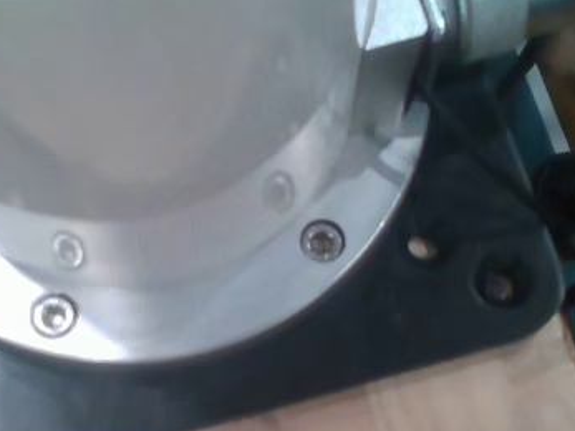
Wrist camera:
Say which is more distant from the camera: the spot at (297, 259) or the spot at (174, 33). -> The spot at (297, 259)
Along the viewing direction, how far away is the spot at (430, 131)? -> 8.4 inches
How far is the spot at (4, 181) from me, looking through this camera? -> 5.8 inches
Is the spot at (464, 199) less than 10 inches away from where the picture was taken? -> Yes
What's the z-distance of the spot at (464, 201) from the camera? -> 8.3 inches
Checking: how far is the spot at (73, 387) from my camera right now? -> 7.7 inches
I need the actual distance from the spot at (297, 259) to the spot at (430, 131), not the on-screen one. -> 1.7 inches
